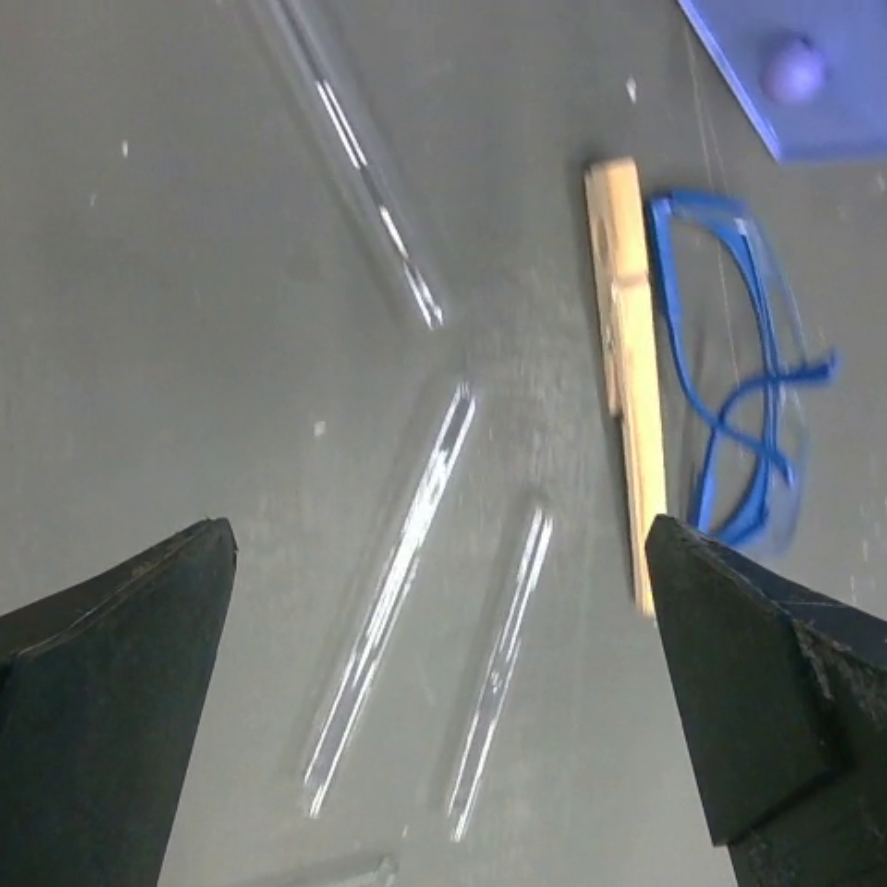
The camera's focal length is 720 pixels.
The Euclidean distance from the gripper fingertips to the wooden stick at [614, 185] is 15.0 cm.
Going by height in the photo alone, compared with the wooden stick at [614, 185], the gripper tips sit lower.
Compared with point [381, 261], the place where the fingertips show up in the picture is lower.
